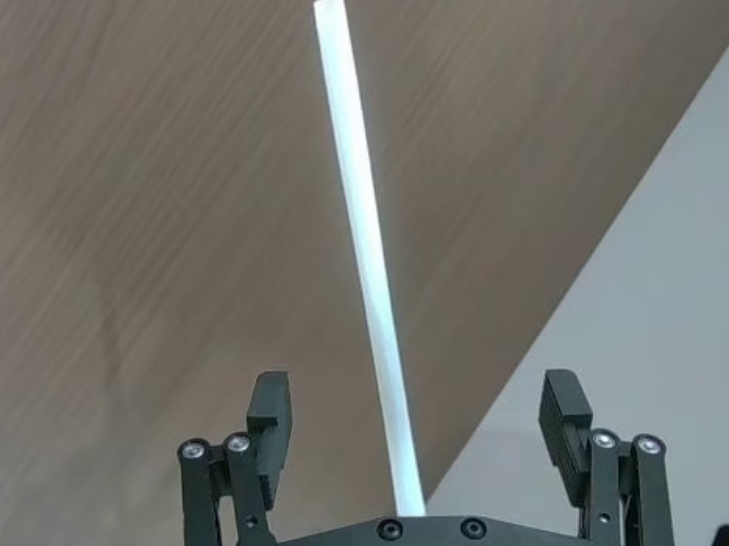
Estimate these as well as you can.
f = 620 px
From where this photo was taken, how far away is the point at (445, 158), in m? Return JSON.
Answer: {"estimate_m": 0.476}
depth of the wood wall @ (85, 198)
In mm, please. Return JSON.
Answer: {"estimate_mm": 295}
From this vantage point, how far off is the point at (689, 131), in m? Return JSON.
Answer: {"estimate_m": 0.782}
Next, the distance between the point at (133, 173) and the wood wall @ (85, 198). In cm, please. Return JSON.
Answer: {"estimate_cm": 2.5}
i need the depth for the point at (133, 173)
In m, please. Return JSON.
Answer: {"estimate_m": 0.306}
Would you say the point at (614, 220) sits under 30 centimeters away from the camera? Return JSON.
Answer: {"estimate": false}
